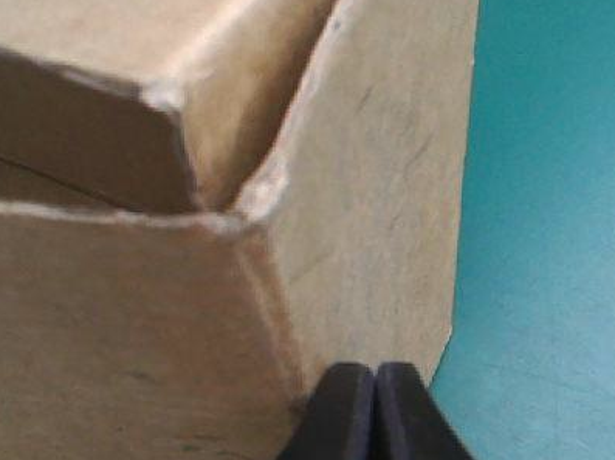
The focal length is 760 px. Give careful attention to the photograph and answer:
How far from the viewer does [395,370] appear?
0.373 ft

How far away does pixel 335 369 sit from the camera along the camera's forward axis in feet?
0.375

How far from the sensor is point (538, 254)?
0.276 m

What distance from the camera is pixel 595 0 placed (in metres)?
0.310

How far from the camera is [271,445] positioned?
0.119 metres

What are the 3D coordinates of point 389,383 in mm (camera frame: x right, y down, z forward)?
(12, 22, 108)

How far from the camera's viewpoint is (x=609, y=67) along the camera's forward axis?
298 millimetres

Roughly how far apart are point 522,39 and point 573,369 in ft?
0.451

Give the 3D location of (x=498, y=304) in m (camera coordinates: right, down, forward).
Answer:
(0.069, 0.027, 0.272)

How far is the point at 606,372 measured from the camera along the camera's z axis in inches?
10.05

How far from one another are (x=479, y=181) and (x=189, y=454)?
0.193 meters

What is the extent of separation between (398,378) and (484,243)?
18.0cm

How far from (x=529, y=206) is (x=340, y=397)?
19.8cm

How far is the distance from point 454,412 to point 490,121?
0.115 metres

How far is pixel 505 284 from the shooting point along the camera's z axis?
274mm

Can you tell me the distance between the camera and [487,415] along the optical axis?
259 mm

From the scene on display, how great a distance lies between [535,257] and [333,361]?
17.1 centimetres

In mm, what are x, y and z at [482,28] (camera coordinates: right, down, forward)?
(74, -85, 317)
